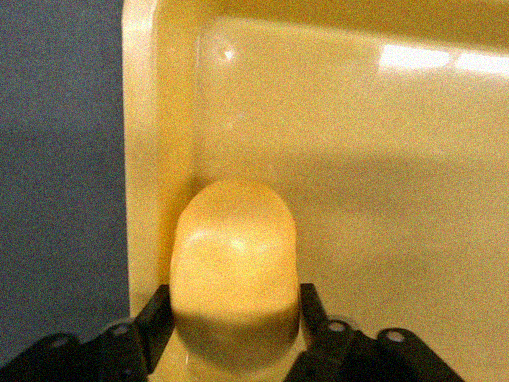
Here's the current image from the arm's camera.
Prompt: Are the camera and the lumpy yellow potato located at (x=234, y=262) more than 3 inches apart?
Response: yes

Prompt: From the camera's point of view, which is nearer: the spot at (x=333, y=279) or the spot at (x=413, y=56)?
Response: spot at (x=413, y=56)

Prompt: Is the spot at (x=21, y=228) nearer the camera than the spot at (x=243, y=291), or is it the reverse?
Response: spot at (x=243, y=291)

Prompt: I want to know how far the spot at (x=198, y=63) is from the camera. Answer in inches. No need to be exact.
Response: 6

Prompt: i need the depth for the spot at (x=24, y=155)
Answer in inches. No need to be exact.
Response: 6

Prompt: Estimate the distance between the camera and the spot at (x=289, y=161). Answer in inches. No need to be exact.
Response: 6

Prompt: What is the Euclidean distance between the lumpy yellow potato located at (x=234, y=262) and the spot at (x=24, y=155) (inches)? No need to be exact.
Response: 5

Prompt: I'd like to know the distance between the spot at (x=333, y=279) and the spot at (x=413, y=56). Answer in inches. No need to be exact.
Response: 5

